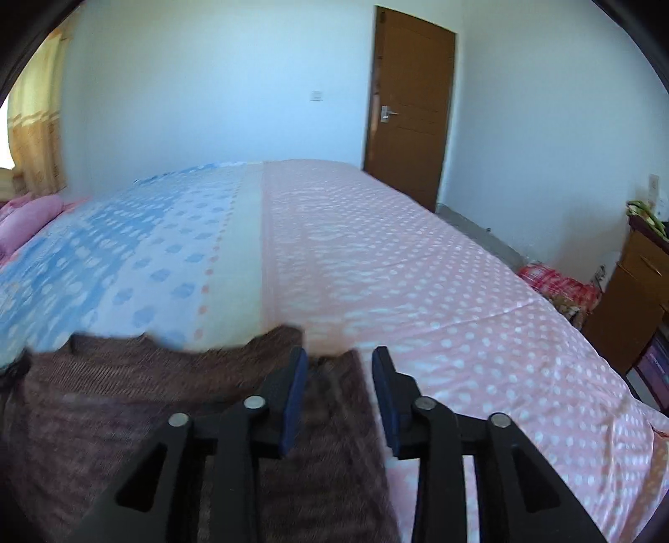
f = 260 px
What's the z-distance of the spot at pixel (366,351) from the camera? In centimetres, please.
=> 20.6
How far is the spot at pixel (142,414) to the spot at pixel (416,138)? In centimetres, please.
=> 246.8
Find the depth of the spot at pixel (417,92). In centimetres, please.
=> 168.6
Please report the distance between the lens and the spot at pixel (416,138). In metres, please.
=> 1.953
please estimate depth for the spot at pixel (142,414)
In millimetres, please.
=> 126
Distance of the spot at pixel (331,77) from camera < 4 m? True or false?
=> true
